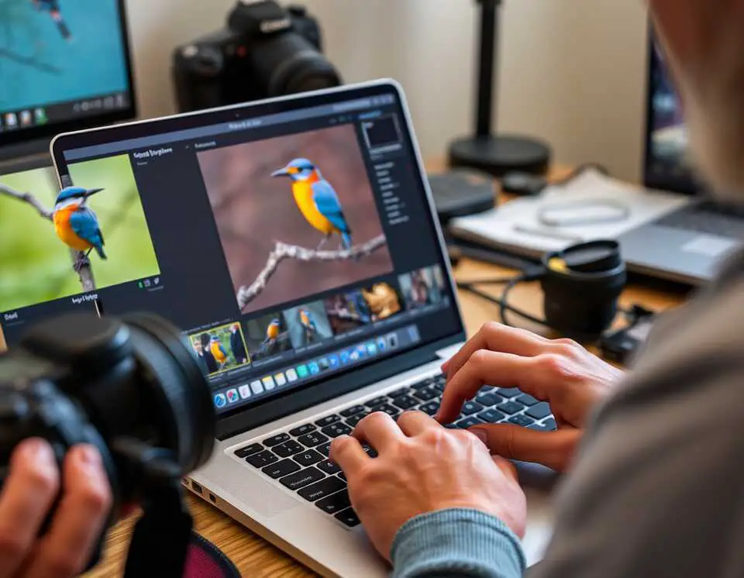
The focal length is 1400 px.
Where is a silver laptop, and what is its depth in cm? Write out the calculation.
Location: (292, 294)
Endpoints: (207, 111), (385, 572)
Size in pixels = sqrt((385 - 207)**2 + (572 - 111)**2) = 494 px
True size ~ 38.5 cm
Distance = focal length * true size / size in pixels = 1400 * 38.5 / 494 = 109.1 cm
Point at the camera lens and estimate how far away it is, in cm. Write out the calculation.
Location: (292, 66)
Endpoints: (251, 56), (340, 78)
Size in pixels = sqrt((340 - 251)**2 + (78 - 56)**2) = 92 px
True size ~ 9.2 cm
Distance = focal length * true size / size in pixels = 1400 * 9.2 / 92 = 140.0 cm
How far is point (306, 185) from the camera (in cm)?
113.0
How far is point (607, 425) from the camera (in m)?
0.738
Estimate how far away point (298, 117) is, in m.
1.136
